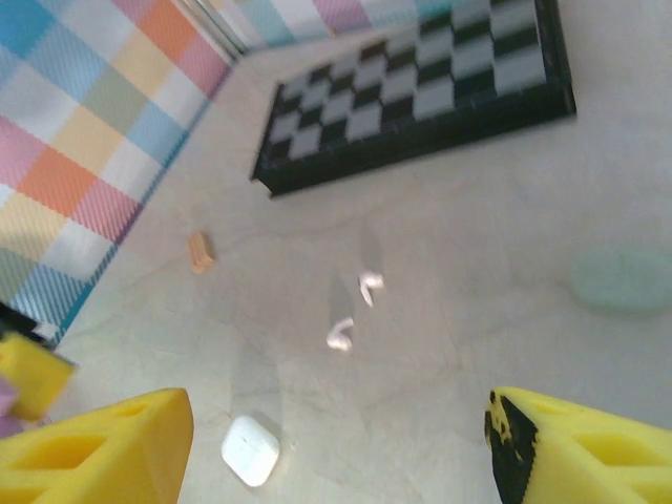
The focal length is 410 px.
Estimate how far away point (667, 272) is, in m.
0.26
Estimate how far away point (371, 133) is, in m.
0.44
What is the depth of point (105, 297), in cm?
66.1
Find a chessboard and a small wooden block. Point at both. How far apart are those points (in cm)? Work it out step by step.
Chessboard: pixel (477, 72), depth ≈ 39.8 cm
Small wooden block: pixel (202, 254), depth ≈ 55.0 cm
Offset in the image plane ≈ 36.0 cm
Depth offset = 55.0 − 39.8 = 15.2 cm
Total distance = √(offset in the image plane² + depth offset²) = √(36.0² + 15.2²) = 39.1 cm
